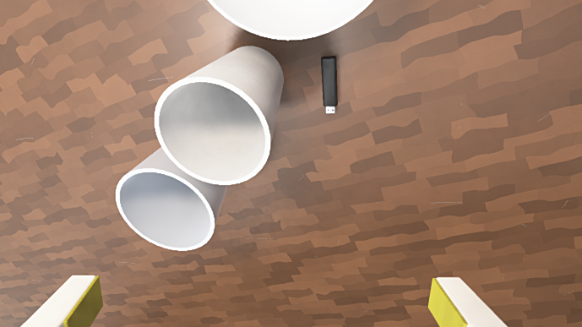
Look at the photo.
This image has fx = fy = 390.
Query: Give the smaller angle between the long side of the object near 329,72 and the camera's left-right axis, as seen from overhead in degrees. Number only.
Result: 85
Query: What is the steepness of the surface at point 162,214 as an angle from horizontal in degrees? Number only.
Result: 83
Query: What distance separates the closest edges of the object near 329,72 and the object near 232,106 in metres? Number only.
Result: 0.032
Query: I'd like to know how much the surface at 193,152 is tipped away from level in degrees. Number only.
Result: 83
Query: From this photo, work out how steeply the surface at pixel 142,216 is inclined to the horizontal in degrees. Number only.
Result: 83
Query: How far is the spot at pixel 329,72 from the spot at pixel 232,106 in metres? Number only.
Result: 0.087
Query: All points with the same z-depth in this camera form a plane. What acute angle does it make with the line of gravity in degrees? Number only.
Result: 55
